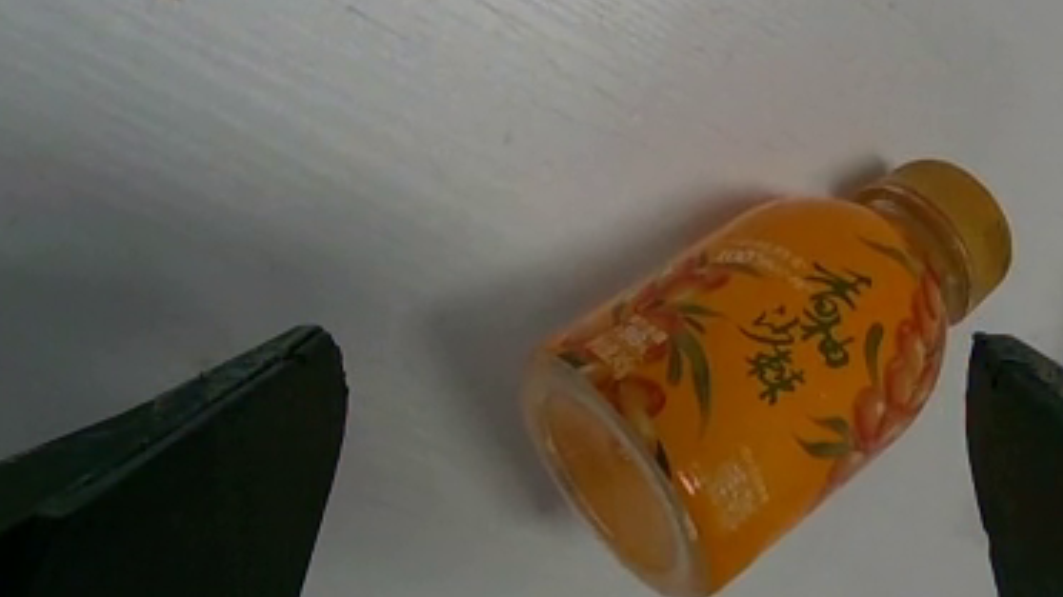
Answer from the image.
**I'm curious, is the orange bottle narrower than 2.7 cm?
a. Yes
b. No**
b.

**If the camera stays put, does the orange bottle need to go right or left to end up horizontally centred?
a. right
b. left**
b.

